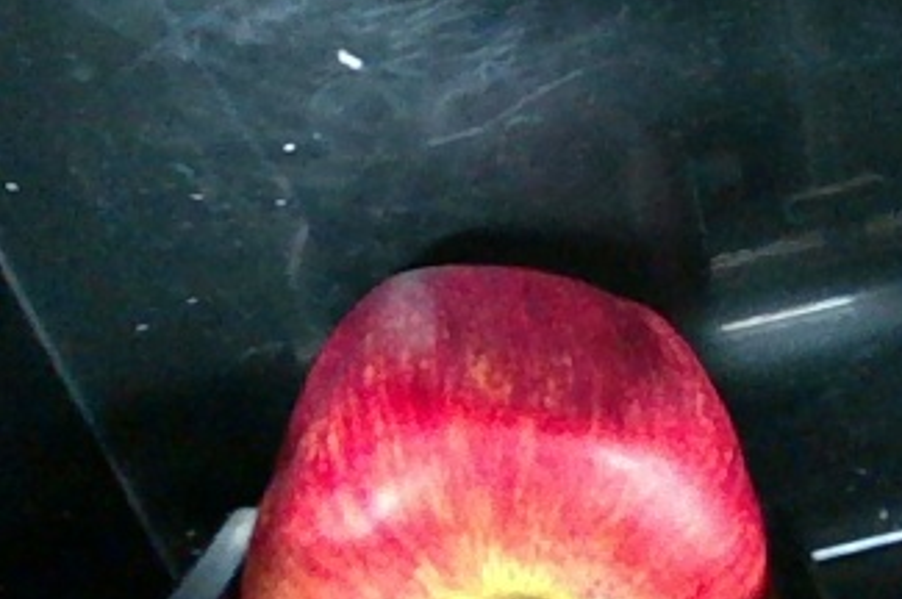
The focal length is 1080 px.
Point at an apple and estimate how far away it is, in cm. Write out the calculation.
Pixel: (506, 564)
Opposite edges: (253, 532), (764, 532)
Span in the image = 764 - 253 = 511 px
Physical span: about 6.1 cm
Distance = focal length * physical span / span in the image = 1080 * 6.1 / 511 = 12.9 cm
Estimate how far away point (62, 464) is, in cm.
17.3
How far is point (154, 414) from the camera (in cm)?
18.1
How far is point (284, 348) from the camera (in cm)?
17.8
